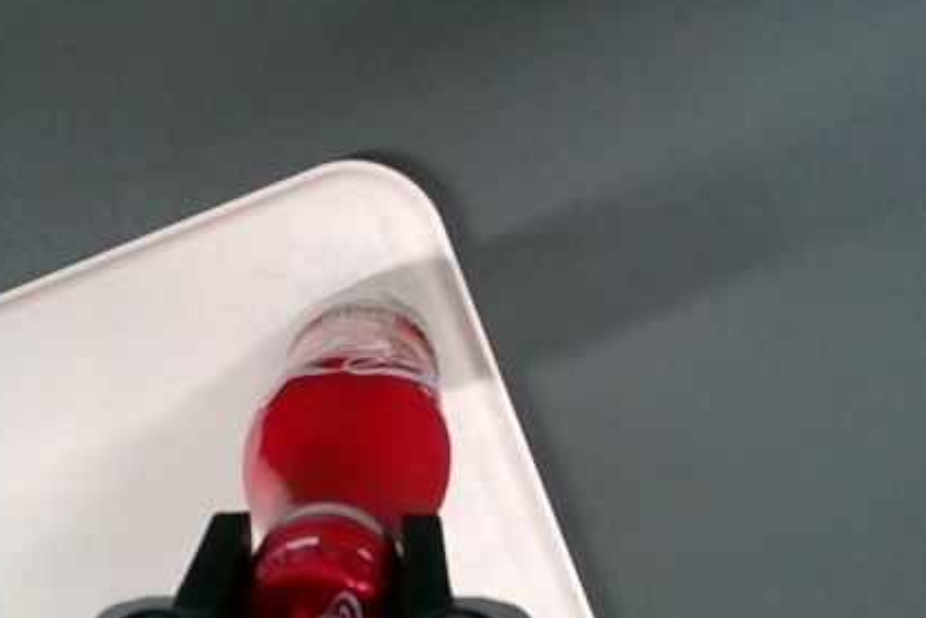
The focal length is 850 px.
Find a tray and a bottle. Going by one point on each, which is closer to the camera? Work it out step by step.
Tray: at (16, 466), depth: about 34.6 cm
Bottle: at (349, 440), depth: about 18.2 cm
Comparison: 18.2 < 34.6
Answer: bottle
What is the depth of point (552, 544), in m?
0.345
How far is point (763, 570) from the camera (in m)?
0.349
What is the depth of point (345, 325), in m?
0.264
